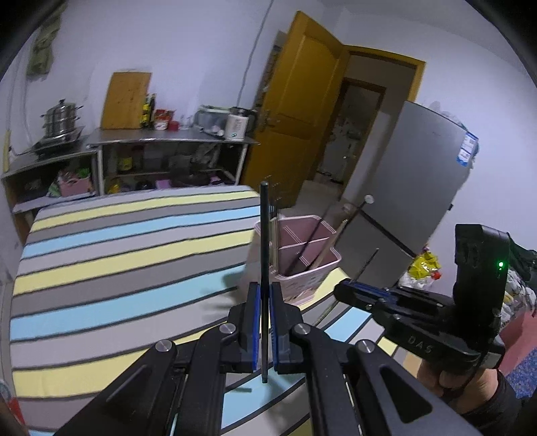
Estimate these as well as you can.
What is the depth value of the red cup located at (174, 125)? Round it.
Approximately 1.25 m.
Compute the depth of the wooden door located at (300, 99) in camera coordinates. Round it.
Roughly 1.49 m from the viewpoint.
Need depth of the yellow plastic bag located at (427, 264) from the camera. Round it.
Estimated at 1.06 m.
